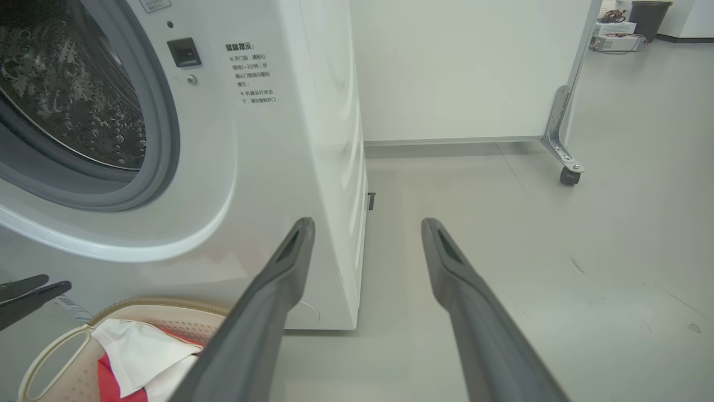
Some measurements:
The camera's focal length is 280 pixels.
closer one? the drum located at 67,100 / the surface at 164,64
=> the surface at 164,64
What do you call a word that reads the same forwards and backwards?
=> A palindrome
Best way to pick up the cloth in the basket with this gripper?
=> Pinch a loose fold and lift slowly.
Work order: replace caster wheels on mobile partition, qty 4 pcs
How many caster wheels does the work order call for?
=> It calls for 4 pcs.
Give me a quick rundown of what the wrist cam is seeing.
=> A white front-loading washing machine is on the left, with a basket of red and white cloth below it. Two grey gripper fingers reach in from the bottom over a pale, smooth floor. A white panel on a caster foot stands behind, with some items and a dark bin in the far right corner.
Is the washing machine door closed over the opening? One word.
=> No
